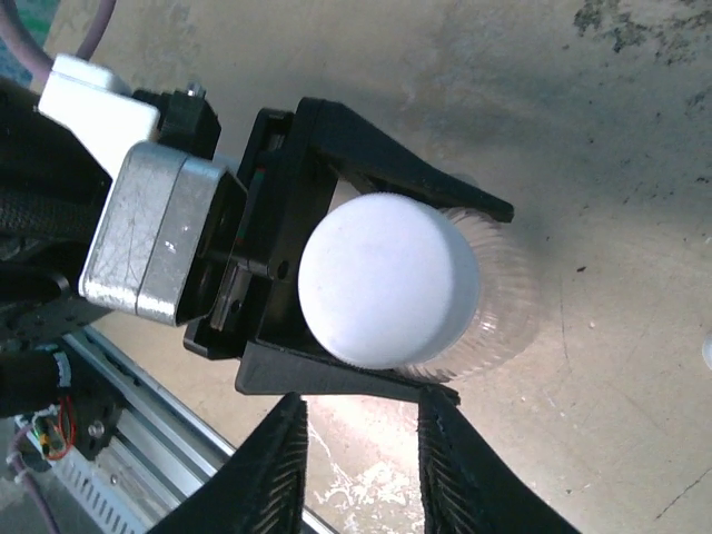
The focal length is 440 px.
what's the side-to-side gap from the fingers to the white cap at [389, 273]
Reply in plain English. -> The left-right offset of the white cap at [389, 273] with respect to the end effector is 5 mm to the right.
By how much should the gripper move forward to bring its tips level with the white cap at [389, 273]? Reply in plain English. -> Counting only the direction the gripper points, the white cap at [389, 273] is ahead of the jaw tips by 12 mm.
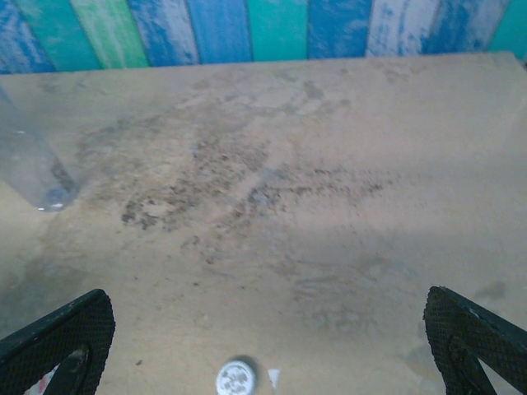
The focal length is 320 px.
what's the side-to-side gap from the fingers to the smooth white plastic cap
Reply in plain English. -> The left-right offset of the smooth white plastic cap with respect to the end effector is 23 mm to the left.
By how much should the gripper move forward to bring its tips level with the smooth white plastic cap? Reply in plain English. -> Counting only the direction the gripper points, the smooth white plastic cap is ahead of the jaw tips by 82 mm.
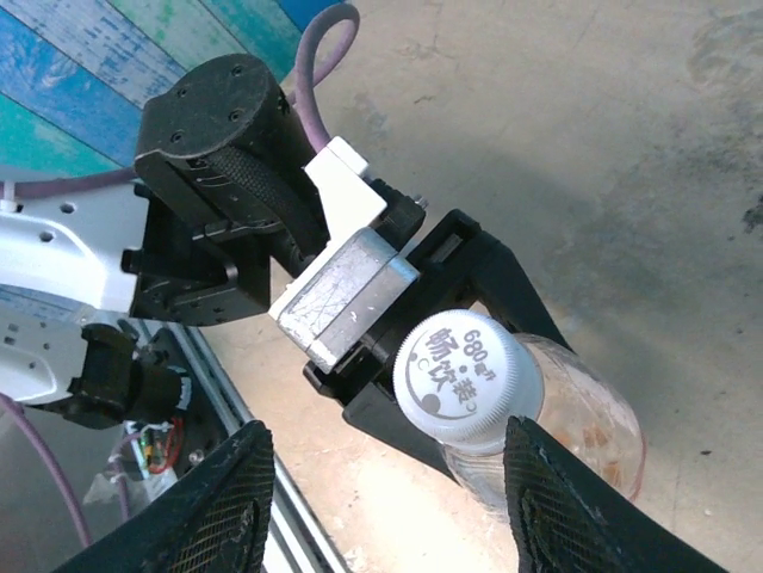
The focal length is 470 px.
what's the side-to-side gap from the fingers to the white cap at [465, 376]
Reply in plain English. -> The left-right offset of the white cap at [465, 376] with respect to the end effector is 17 mm to the right.
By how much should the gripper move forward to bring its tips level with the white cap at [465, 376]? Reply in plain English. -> Counting only the direction the gripper points, the white cap at [465, 376] is ahead of the jaw tips by 13 mm.
